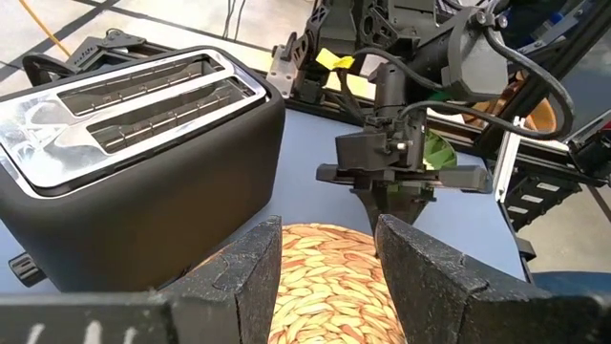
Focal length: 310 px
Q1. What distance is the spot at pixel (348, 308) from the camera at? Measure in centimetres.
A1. about 34.5 cm

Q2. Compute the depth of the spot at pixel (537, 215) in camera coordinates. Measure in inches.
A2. about 27.0 in

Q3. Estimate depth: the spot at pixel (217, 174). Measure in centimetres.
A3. about 27.8 cm

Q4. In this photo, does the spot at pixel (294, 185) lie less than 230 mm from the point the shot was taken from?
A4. nope

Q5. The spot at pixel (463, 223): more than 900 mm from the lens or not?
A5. nope

